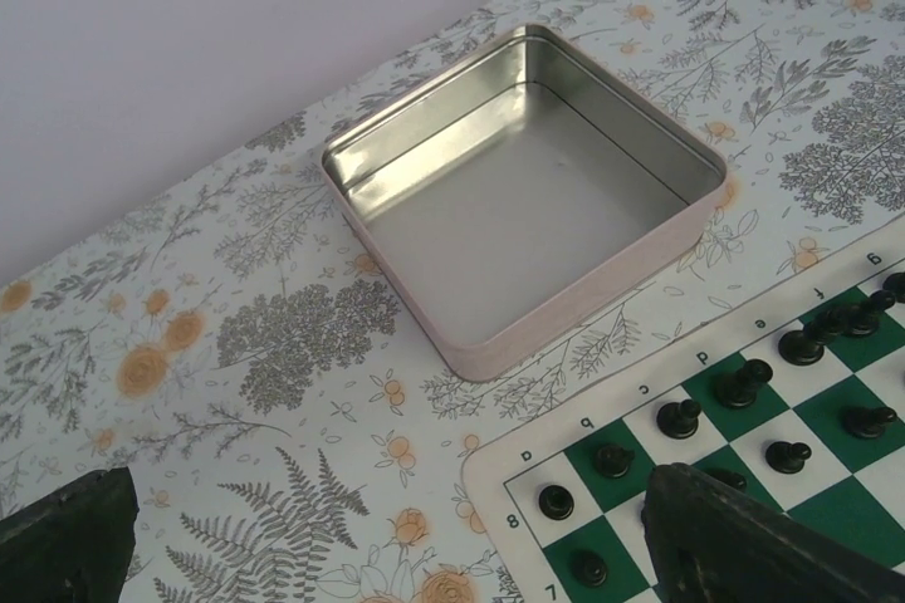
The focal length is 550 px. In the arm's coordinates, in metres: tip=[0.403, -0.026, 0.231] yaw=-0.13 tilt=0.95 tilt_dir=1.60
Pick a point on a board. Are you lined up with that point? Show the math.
Board: pixel (842, 496)
Spot straight below the gripper: (485, 559)
Error right in the image ≈ 0.171 m
Error up in the image ≈ 0.023 m
Image right, in the arm's axes = (cos(yaw), sin(yaw)) = (cos(-0.13), sin(-0.13)) = (0.992, -0.130)
Image up, in the arm's axes = (-sin(yaw), cos(yaw)) = (0.130, 0.992)
Move = error right × image right + error up × image up = 0.171 × (0.992, -0.130) + 0.023 × (0.130, 0.992) = (0.173, 0.001) m
Target = tip + move = (0.403, -0.026) + (0.173, 0.001) = (0.576, -0.025) m
Length of the move = √(0.173² + 0.001²) = 0.173 m
Lined up (within 0.02 m)? 0.173 ≥ 0.02, so no
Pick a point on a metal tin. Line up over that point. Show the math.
Metal tin: pixel (528, 189)
Spot straight below the gripper: (485, 559)
Error right in the image ≈ 0.053 m
Error up in the image ≈ 0.232 m
Image right, in the arm's axes = (cos(yaw), sin(yaw)) = (cos(-0.13), sin(-0.13)) = (0.992, -0.130)
Image up, in the arm's axes = (-sin(yaw), cos(yaw)) = (0.130, 0.992)
Move = error right × image right + error up × image up = 0.053 × (0.992, -0.130) + 0.232 × (0.130, 0.992) = (0.083, 0.223) m
Target = tip + move = (0.403, -0.026) + (0.083, 0.223) = (0.486, 0.197) m
Length of the move = √(0.083² + 0.223²) = 0.238 m
Lined up already (within 0.02 m)? 0.238 ≥ 0.02, so no
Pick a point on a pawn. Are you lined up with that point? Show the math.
Pawn: pixel (679, 413)
Spot straight below the gripper: (485, 559)
Error right in the image ≈ 0.105 m
Error up in the image ≈ 0.063 m
Image right, in the arm's axes = (cos(yaw), sin(yaw)) = (cos(-0.13), sin(-0.13)) = (0.992, -0.130)
Image up, in the arm's axes = (-sin(yaw), cos(yaw)) = (0.130, 0.992)
Move = error right × image right + error up × image up = 0.105 × (0.992, -0.130) + 0.063 × (0.130, 0.992) = (0.112, 0.049) m
Target = tip + move = (0.403, -0.026) + (0.112, 0.049) = (0.515, 0.023) m
Length of the move = √(0.112² + 0.049²) = 0.122 m
Lined up (within 0.02 m)? 0.122 ≥ 0.02, so no
